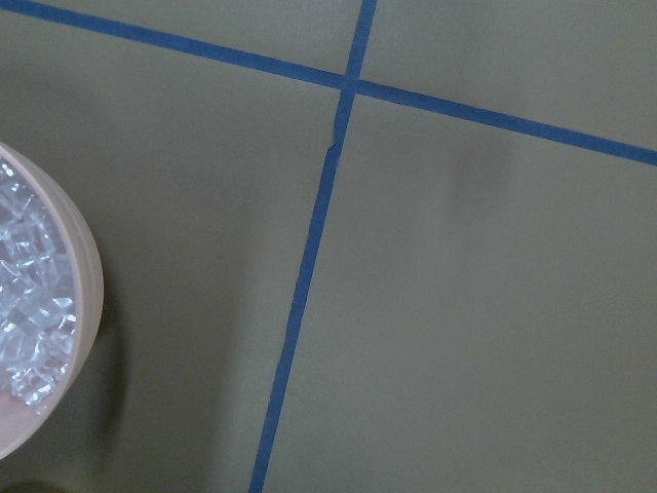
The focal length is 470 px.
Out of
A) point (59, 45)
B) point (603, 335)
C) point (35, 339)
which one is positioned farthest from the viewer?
point (603, 335)

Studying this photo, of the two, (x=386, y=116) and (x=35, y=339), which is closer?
(x=35, y=339)

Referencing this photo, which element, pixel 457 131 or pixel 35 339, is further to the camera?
pixel 457 131

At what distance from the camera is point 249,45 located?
12.96 inches

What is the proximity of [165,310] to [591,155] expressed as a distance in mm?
326

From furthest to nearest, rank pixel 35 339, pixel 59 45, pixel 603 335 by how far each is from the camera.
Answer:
pixel 603 335, pixel 59 45, pixel 35 339

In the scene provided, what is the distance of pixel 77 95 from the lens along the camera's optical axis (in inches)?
12.99

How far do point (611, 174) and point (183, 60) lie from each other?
0.314 m

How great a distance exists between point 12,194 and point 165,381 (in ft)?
0.529

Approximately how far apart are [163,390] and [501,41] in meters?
0.348

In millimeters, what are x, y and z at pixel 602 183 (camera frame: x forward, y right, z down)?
(341, 196, -44)

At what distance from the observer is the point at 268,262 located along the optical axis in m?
0.342

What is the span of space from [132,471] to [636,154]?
1.428 feet

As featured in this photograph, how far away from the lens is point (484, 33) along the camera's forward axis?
33.1 centimetres

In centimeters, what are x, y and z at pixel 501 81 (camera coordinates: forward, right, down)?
(33.4, 12.1, -11.5)

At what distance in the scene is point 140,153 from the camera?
33.4 centimetres

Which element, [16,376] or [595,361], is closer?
[16,376]

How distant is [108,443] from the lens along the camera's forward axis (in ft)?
1.150

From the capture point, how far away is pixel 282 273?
34.3cm

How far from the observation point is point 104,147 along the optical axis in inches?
13.11

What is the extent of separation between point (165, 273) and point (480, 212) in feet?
0.757

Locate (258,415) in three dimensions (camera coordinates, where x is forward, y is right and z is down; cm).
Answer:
(35.1, -5.3, 12.6)

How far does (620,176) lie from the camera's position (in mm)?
341
